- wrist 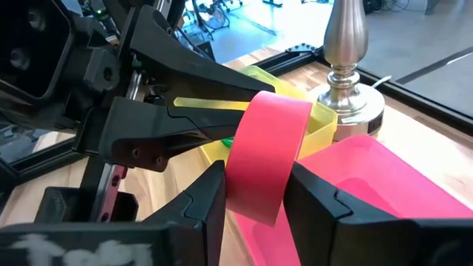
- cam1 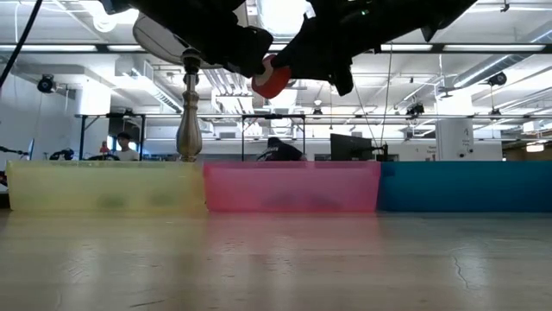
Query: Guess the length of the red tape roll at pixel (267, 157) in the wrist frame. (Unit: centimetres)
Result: 5.1 cm
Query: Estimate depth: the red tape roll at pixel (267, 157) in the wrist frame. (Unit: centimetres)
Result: 8.6 cm
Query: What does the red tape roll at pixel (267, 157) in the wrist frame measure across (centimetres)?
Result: 2.2 cm
